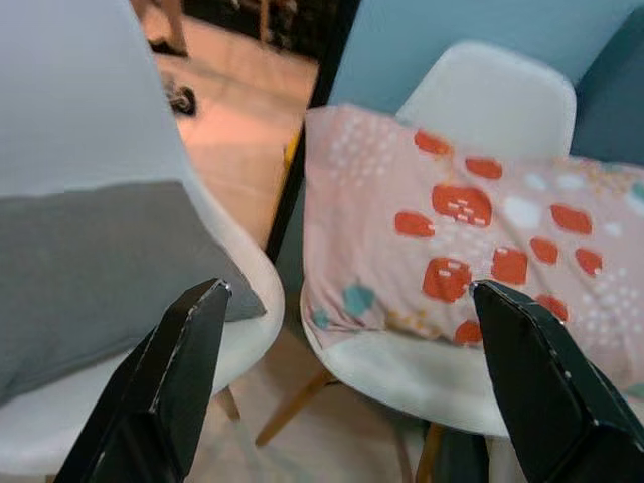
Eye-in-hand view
Quick sanity check: the spot at [50, 216] more than 30 cm out from the camera? Return a boolean. True
Quick sanity check: the spot at [405, 455] more than 120 cm out from the camera? Return a boolean. False
Quick sanity check: the spot at [547, 363] more than 20 cm out from the camera? Return a boolean. False
